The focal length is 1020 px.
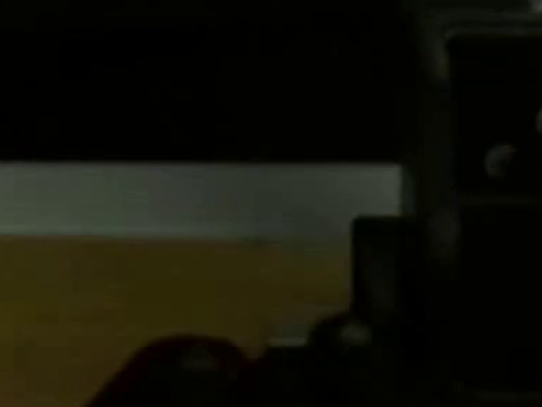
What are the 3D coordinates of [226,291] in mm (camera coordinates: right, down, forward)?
(-9, 18, 218)

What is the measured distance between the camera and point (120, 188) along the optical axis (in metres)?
0.25

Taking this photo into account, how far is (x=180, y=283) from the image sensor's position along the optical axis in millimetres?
219

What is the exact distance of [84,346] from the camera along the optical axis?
8.25 inches

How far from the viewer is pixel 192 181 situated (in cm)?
24.9

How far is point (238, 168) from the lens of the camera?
254 mm

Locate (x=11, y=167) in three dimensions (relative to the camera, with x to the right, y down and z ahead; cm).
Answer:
(-6.5, -1.0, 26.5)

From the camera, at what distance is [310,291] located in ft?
0.70

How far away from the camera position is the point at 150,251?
221 mm

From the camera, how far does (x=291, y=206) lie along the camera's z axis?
234mm

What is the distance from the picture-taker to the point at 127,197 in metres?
0.24
